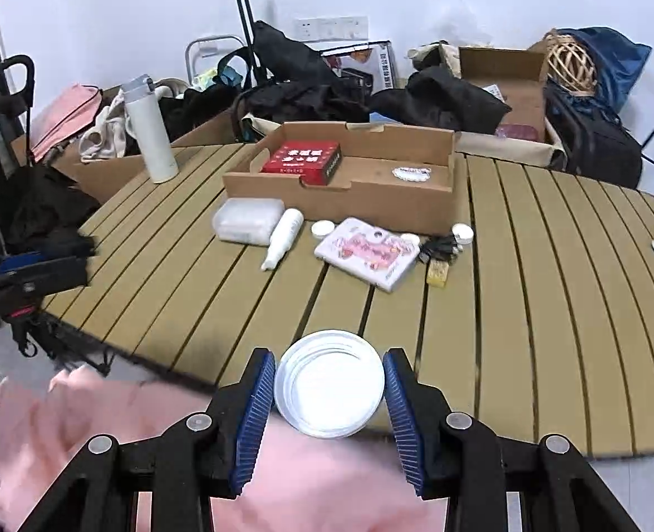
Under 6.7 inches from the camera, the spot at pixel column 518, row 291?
no
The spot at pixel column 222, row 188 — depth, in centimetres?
about 57.2 centimetres
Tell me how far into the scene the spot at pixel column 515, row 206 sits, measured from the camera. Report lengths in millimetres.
about 456 millimetres
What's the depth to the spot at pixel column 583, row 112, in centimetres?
about 68.1 centimetres
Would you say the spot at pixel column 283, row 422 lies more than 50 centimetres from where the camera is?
no
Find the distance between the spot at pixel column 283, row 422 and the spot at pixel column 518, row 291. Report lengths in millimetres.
about 284 millimetres
